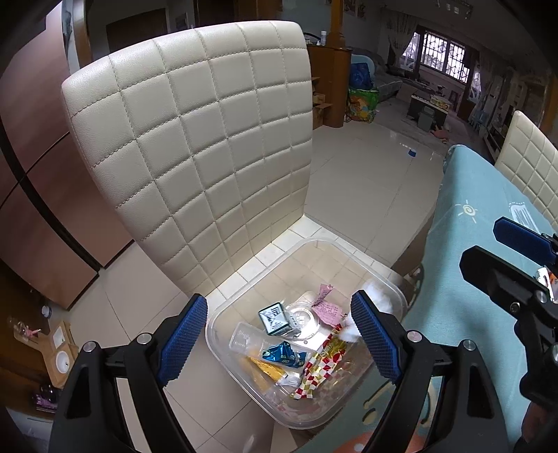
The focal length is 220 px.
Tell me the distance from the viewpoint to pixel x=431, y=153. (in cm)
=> 178.7
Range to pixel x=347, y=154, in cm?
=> 164.3
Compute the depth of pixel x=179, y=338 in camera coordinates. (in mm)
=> 76
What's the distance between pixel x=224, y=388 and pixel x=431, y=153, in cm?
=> 267.0
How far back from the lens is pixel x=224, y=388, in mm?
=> 674
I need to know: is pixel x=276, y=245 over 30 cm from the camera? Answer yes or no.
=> yes
